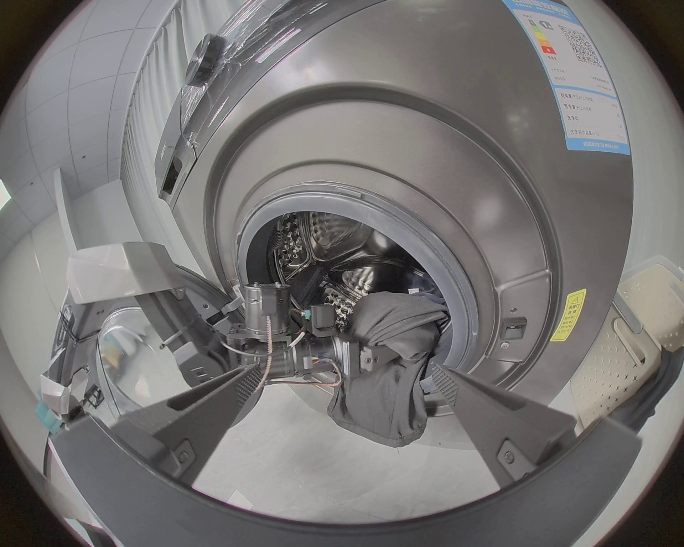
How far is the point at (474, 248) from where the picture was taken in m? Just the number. 0.112
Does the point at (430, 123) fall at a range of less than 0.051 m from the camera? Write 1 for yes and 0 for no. 0
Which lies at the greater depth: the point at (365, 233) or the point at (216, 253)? point at (365, 233)
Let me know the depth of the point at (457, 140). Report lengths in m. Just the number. 0.080
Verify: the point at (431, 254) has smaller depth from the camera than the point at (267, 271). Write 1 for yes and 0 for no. 1
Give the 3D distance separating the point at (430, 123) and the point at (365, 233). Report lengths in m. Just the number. 0.376
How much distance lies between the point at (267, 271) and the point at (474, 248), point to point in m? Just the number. 0.294
